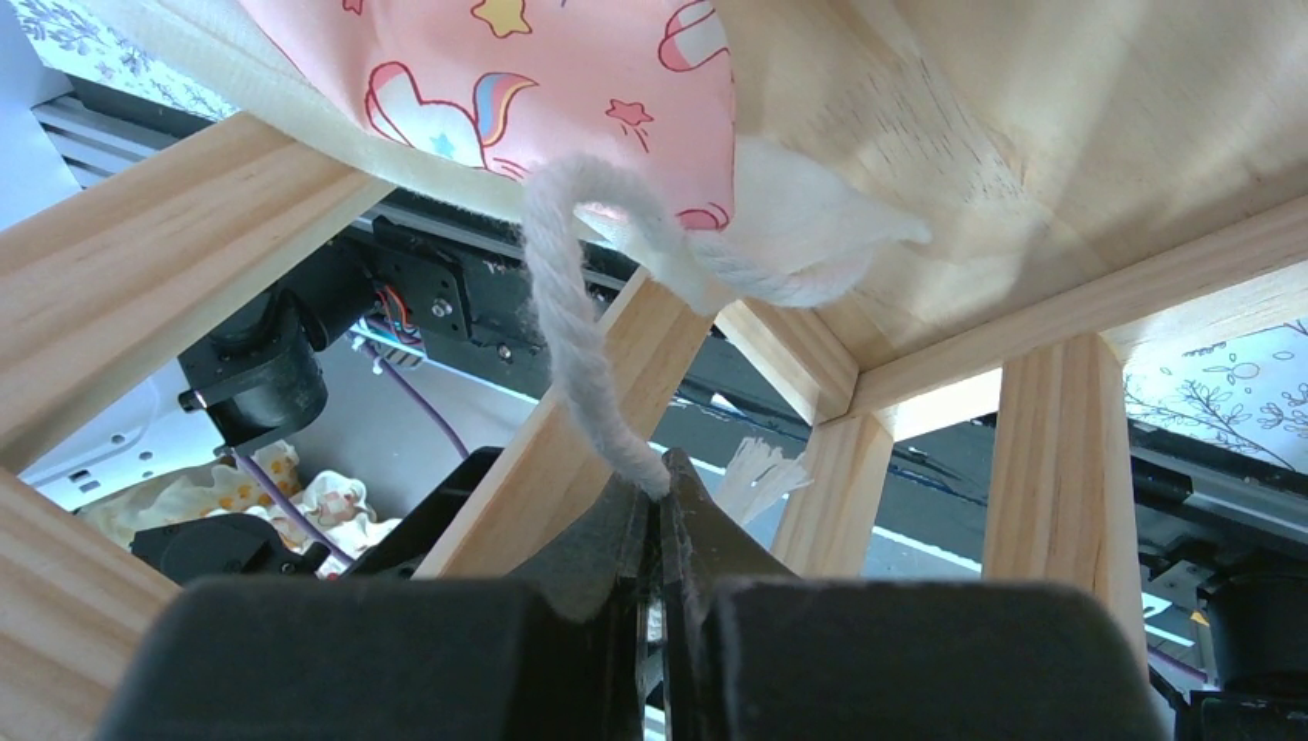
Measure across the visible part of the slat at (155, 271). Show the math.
Actual size: about 3.2 cm
Edges: (94, 187), (202, 334)
Apparent size = sqrt((202 - 94)^2 + (334 - 187)^2) = 182 px
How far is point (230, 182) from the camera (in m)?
0.133
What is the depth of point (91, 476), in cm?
35.1
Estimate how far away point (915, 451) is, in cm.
39.6
